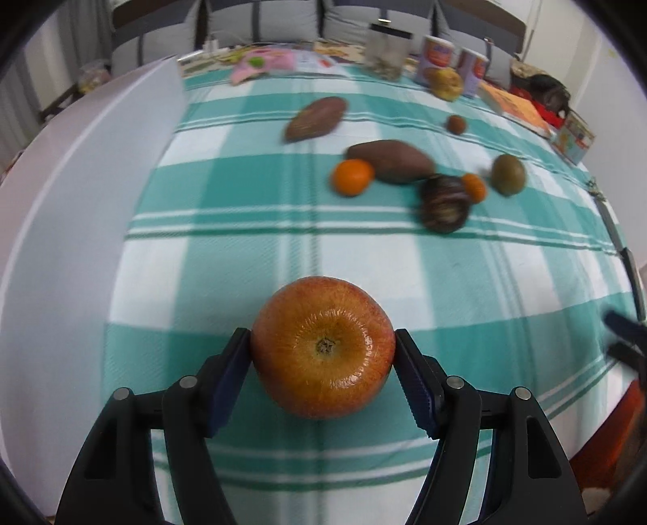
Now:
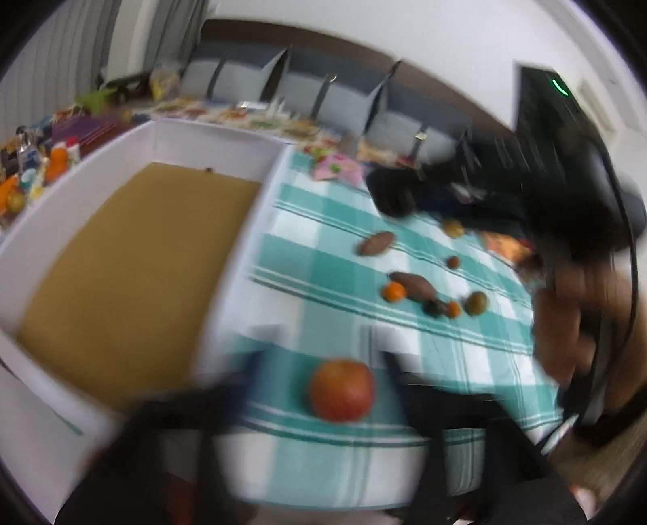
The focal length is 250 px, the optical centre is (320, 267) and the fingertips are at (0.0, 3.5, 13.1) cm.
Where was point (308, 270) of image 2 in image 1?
[201, 190]
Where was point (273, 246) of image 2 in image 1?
[157, 180]
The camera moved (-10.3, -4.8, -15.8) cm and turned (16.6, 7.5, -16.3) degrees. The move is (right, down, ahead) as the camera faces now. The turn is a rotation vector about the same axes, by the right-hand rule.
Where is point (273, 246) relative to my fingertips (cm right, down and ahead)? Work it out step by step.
In image 1: (157, 180)
Lens distortion: too large to triangulate
Depth ~ 37.3 cm
Right of the camera ~ -7.2 cm
Down from the camera ~ -3.2 cm
Offset = (right, down, depth) - fingertips = (-7.2, -3.2, 37.3) - (0.0, 3.5, 13.1) = (-7.2, -6.7, 24.2) cm
Is that point where the fingertips would close? no
